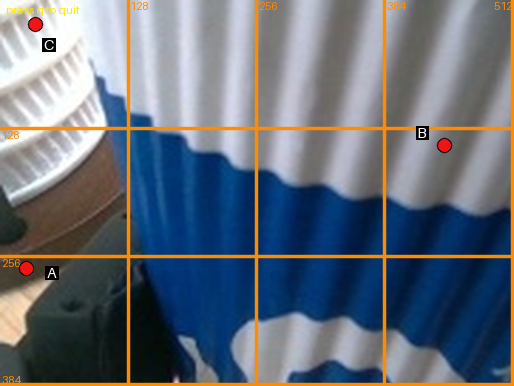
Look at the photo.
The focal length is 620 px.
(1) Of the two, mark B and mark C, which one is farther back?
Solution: Ranking mark B and mark C by depth, the farther comes out as mark C.
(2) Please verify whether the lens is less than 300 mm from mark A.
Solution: Yes
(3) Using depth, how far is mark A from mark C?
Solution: The distance of mark A from mark C is about 55 mm.
